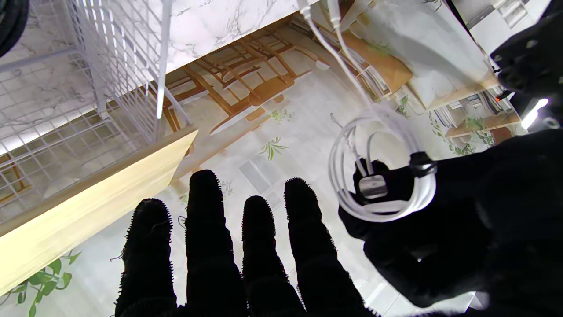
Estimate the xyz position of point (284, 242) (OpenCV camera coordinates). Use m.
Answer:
(0.023, 0.211, 0.621)

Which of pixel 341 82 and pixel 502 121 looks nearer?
pixel 341 82

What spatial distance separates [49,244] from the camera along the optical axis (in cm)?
22.5

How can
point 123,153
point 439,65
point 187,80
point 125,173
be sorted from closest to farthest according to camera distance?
point 125,173 → point 123,153 → point 187,80 → point 439,65

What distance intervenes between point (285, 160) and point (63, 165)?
1.770ft

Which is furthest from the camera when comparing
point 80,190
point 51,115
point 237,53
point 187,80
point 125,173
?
point 237,53

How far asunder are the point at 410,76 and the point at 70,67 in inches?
41.78

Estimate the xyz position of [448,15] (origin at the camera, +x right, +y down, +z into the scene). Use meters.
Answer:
(0.755, -0.634, 1.032)

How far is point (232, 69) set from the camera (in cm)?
75.7

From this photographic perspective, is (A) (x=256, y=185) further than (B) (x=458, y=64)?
No

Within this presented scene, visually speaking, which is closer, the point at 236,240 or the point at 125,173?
the point at 125,173

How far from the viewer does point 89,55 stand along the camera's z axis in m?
0.268

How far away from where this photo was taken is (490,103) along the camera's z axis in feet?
3.472

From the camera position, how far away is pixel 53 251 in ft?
0.876

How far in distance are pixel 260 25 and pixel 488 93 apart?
3.678ft

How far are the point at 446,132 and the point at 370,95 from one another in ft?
1.239

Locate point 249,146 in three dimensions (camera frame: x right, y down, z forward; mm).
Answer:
(-74, -40, 685)

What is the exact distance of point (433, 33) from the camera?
104.3 cm

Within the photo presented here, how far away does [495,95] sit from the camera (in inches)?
42.12

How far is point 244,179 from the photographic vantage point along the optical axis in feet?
2.142

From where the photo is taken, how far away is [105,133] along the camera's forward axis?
1.957 feet

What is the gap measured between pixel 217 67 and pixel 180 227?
48.9cm

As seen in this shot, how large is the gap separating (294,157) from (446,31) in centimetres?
95.2
